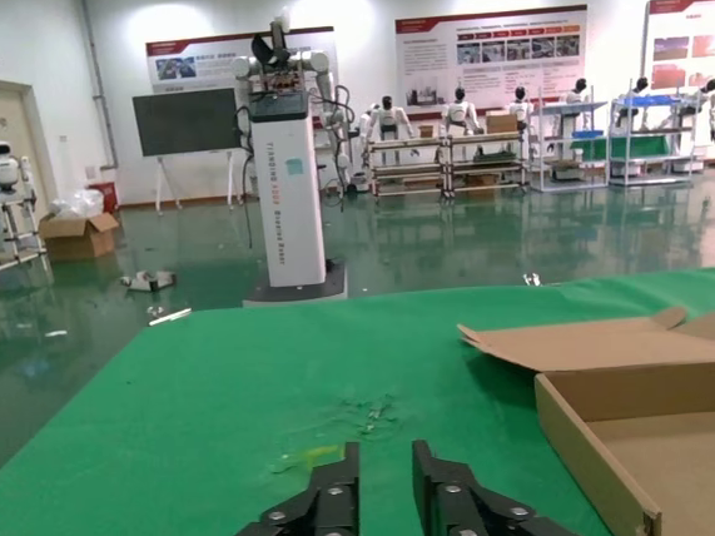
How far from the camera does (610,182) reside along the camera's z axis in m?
5.87

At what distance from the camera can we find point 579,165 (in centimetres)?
593.0

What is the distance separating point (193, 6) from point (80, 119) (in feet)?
6.82

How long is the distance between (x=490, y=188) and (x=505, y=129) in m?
0.70

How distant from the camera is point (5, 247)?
4.76m

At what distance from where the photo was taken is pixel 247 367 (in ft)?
2.15

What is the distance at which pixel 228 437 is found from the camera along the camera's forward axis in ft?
1.67

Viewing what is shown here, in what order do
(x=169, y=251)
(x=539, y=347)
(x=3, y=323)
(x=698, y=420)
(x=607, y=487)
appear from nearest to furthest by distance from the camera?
1. (x=607, y=487)
2. (x=698, y=420)
3. (x=539, y=347)
4. (x=3, y=323)
5. (x=169, y=251)

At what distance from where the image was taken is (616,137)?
571.7cm

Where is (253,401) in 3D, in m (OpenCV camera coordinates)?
(-0.122, 0.157, 0.574)

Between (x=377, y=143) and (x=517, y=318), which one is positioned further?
(x=377, y=143)

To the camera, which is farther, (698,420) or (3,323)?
(3,323)

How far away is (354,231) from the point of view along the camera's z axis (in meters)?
4.66

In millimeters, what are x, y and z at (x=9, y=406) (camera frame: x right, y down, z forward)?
(-1674, 666, 2306)

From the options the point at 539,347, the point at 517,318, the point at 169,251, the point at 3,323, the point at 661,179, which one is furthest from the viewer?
the point at 661,179

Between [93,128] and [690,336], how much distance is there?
7.46m

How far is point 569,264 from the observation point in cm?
342.6

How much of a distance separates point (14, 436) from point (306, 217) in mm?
1675

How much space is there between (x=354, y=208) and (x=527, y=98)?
288.8 cm

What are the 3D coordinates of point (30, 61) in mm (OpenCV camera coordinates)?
(-3821, -2408, 5662)

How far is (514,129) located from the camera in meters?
5.78

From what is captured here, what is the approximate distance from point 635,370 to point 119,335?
3084 millimetres

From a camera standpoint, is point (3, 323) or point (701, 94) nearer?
point (3, 323)
